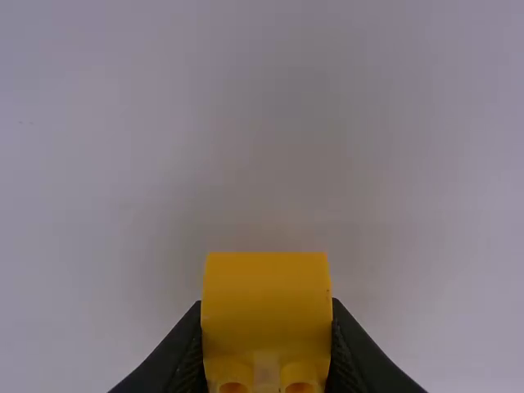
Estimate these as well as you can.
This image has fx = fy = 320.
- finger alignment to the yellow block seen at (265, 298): 0 mm to the right / 17 mm up
